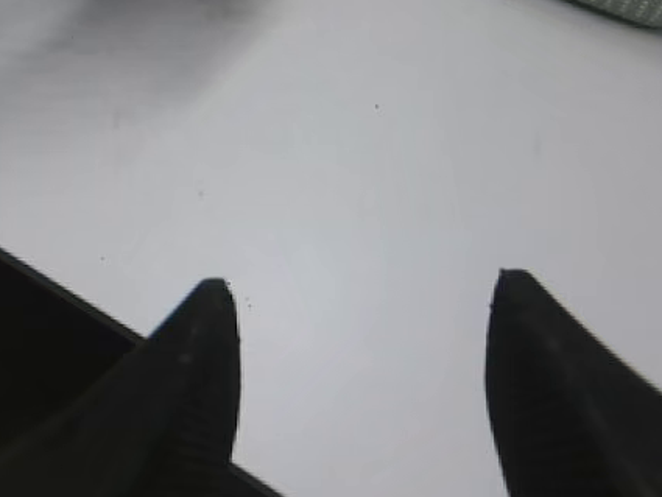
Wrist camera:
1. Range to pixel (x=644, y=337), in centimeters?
I'd say 36 centimeters.
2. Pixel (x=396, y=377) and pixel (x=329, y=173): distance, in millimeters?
Around 119 millimeters, point to point.
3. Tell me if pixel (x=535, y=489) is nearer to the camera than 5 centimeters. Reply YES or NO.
NO
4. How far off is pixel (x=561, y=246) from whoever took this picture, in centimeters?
Roughly 39 centimeters from the viewpoint.
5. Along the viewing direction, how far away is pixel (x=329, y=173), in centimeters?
That's 41 centimeters.
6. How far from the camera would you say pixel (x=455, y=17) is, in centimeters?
Somewhere near 48 centimeters.
